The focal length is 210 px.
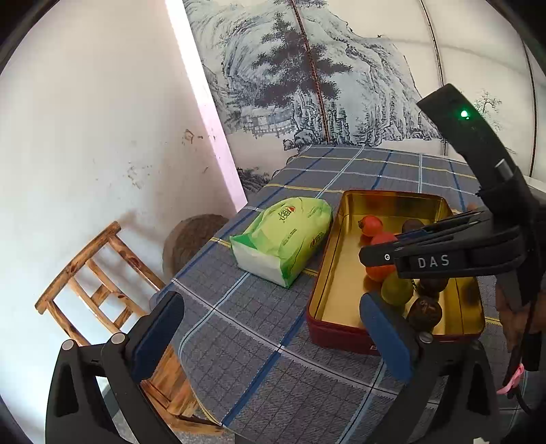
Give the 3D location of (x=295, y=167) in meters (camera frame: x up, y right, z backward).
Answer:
(0.192, 0.070, -0.601)

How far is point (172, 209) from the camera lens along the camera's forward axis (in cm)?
85.7

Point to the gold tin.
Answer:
[328, 270]

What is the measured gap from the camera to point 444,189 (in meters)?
0.343

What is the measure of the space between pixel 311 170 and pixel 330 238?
0.364 meters

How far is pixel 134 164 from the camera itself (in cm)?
66.7

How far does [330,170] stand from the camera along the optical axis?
531 millimetres

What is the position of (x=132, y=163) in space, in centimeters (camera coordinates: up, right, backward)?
(26.9, -54.5, -65.9)

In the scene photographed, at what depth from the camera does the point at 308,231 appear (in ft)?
0.873

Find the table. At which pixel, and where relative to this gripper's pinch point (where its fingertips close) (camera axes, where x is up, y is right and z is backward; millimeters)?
[259,321], offset (-68, -13, -96)

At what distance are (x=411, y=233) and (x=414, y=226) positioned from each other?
11.2cm

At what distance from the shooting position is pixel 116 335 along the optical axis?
0.201 feet

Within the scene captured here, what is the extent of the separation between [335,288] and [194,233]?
0.752 m

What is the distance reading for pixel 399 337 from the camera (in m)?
0.063

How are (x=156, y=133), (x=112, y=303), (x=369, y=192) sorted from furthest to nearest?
1. (x=156, y=133)
2. (x=112, y=303)
3. (x=369, y=192)

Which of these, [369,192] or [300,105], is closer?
[369,192]

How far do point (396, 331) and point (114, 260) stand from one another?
856 millimetres

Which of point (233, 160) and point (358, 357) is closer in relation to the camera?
point (358, 357)

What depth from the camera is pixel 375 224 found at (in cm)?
27.7
